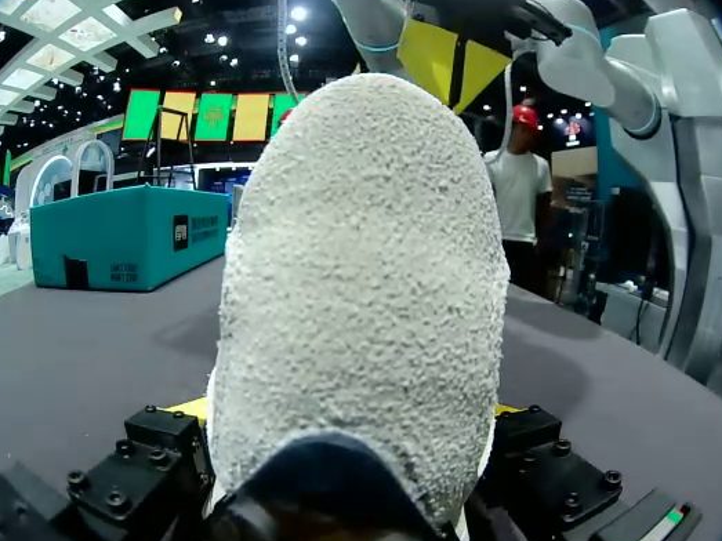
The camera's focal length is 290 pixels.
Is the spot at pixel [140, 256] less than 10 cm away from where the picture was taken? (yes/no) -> No.
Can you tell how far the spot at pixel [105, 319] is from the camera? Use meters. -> Roughly 0.213 m.
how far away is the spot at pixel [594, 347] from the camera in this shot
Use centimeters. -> Roughly 24.0 cm.
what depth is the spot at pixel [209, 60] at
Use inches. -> Roughly 160.6 in.
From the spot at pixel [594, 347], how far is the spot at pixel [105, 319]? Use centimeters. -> Roughly 52.7 cm.
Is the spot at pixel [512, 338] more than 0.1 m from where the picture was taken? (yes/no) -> Yes.
